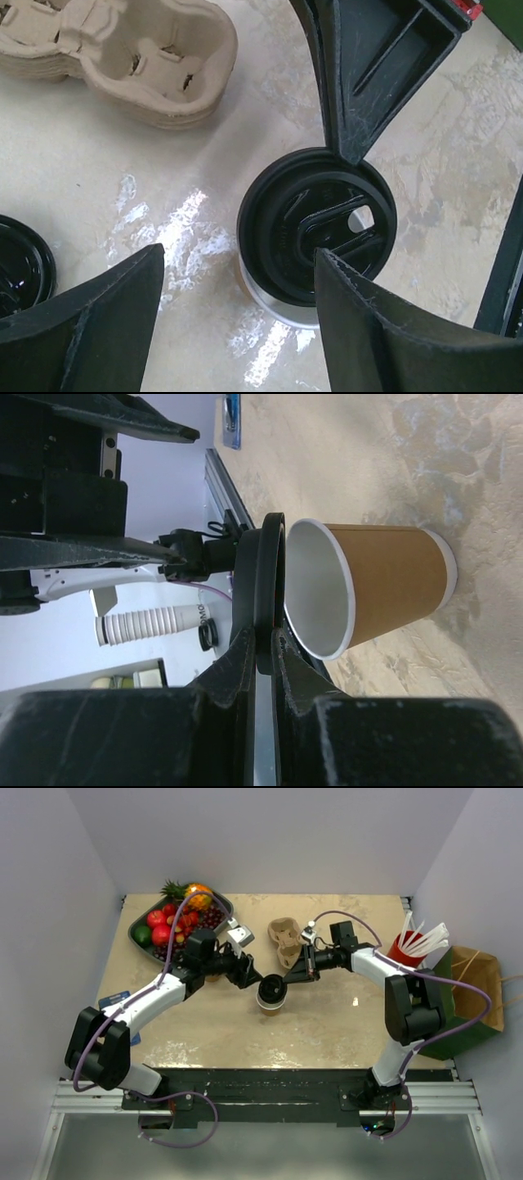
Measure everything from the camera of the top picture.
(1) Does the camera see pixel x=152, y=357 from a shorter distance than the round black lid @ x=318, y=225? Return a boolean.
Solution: False
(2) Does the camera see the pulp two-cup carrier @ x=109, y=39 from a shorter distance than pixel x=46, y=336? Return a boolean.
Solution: False
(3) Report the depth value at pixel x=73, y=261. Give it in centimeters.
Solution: About 27.8 cm
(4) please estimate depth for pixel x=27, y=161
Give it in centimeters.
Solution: About 29.0 cm
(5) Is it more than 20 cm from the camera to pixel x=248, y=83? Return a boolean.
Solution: True
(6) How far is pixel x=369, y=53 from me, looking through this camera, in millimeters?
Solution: About 184 mm
